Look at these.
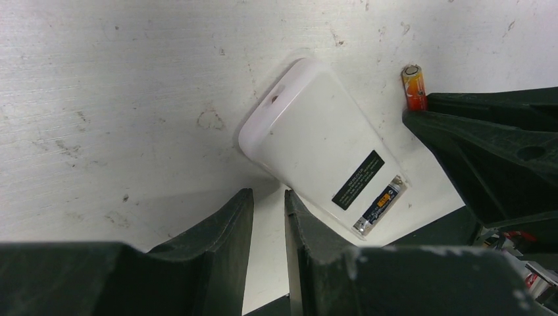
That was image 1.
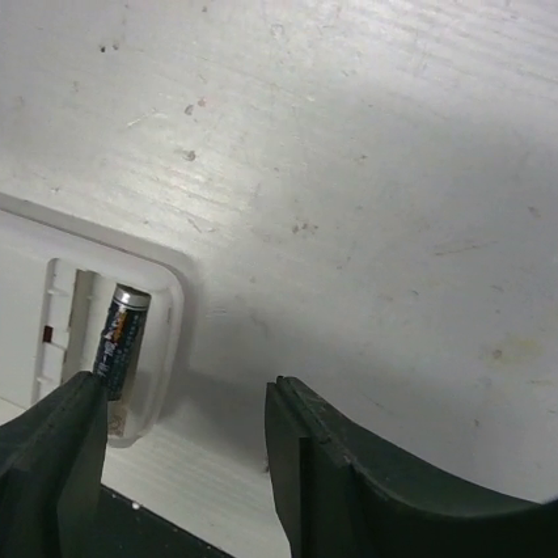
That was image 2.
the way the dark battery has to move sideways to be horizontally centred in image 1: left.
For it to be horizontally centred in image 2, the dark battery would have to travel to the right.
